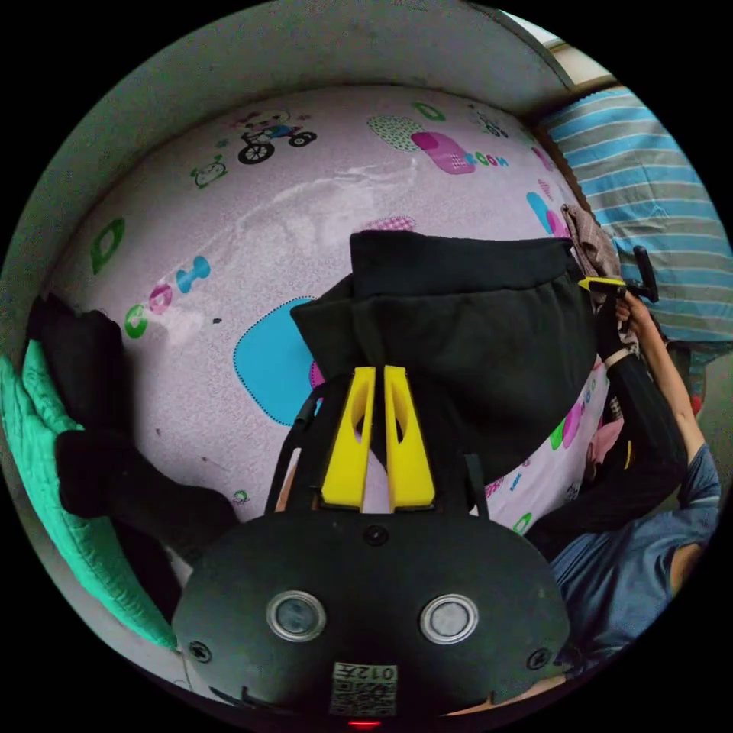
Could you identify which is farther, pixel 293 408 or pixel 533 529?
pixel 533 529

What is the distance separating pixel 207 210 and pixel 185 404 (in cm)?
26.3

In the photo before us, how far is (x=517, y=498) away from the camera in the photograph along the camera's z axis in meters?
0.40

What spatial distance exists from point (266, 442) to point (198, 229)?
0.30m

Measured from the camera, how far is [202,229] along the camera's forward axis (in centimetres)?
19.5

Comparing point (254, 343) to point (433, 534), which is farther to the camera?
point (254, 343)

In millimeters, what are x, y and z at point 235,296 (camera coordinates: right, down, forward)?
(-160, -91, 220)

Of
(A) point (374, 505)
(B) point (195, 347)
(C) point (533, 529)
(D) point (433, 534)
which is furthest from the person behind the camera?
(C) point (533, 529)

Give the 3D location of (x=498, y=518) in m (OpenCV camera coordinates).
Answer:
(0.312, 0.348, 0.384)

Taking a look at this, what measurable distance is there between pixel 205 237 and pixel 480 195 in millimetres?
486

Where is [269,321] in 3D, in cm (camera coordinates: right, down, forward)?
(-11.6, -6.0, 23.4)

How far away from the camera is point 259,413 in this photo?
0.784 feet

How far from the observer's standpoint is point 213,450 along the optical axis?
22.4 centimetres

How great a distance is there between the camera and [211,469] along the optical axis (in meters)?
0.22

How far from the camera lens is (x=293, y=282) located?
0.778 ft

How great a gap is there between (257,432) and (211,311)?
159 mm

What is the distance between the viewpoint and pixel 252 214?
0.21 meters

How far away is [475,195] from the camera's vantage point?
30.4 cm

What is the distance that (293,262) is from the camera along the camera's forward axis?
0.770 feet

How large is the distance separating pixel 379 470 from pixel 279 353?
20.7 centimetres

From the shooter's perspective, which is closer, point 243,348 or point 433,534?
point 433,534

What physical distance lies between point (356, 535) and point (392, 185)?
39.9 centimetres

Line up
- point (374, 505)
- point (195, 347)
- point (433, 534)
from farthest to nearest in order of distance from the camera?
1. point (374, 505)
2. point (195, 347)
3. point (433, 534)
